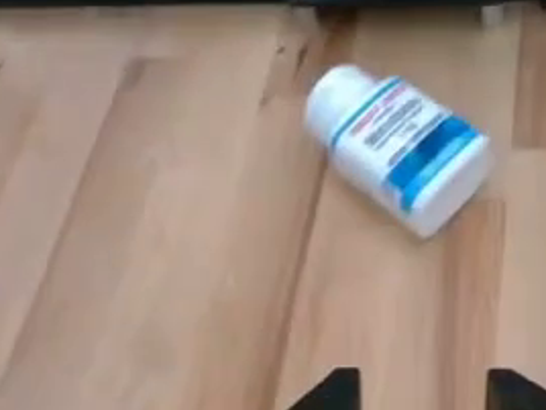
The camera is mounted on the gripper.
Suppose a toy car drives from the white-capped medicine bottle at column 406, row 149 straight to the photo's right side. Does it have to cross the middle of the photo?
No
As a diptych made by cutting this image in two, which panel shows the white-capped medicine bottle at column 406, row 149, left or right?
Right
